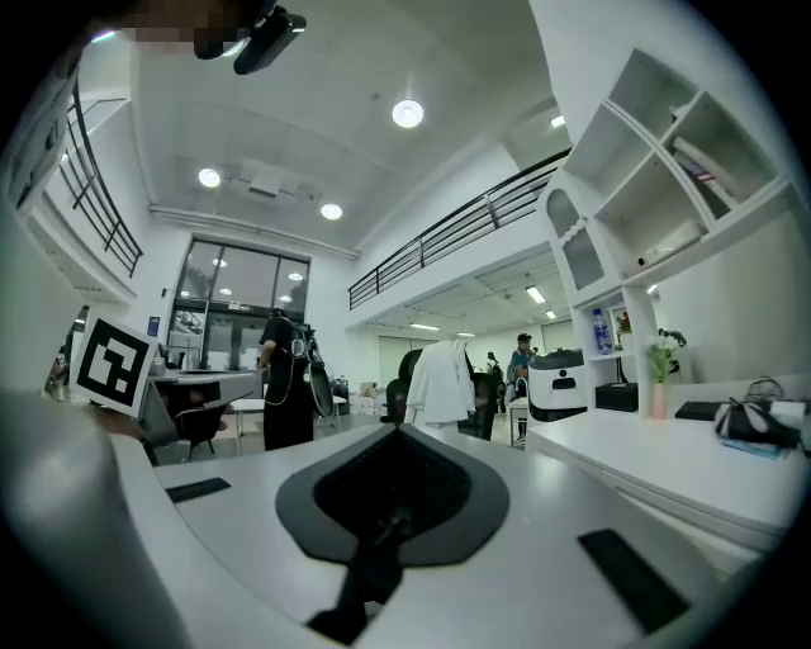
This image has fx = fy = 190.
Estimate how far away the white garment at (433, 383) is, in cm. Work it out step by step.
Real span ≈ 25.6 cm
Endpoints: (411, 383), (472, 383)
Span in pixels = 472 − 411 = 61 px
Distance from the camera = focal length × real span ÷ span in pixels = 190 × 25.6 ÷ 61 = 79.7 cm
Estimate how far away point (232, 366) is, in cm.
316.8
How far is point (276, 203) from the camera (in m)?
3.503
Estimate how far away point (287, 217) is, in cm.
392.6
